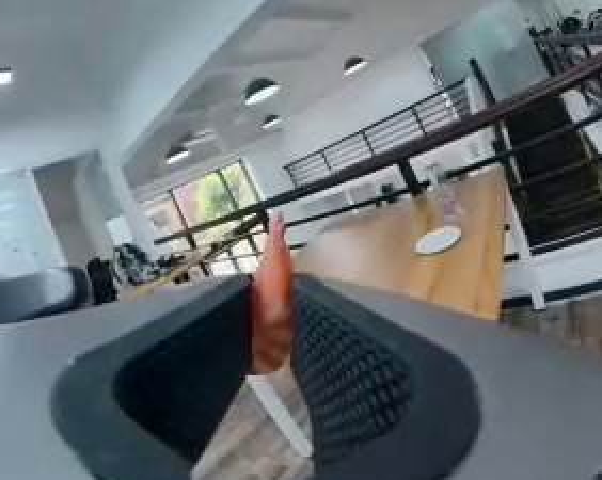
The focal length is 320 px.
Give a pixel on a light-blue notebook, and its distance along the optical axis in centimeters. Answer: not in view
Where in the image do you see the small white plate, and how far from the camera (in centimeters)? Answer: (440,242), 96 cm
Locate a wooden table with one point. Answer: (378,252)
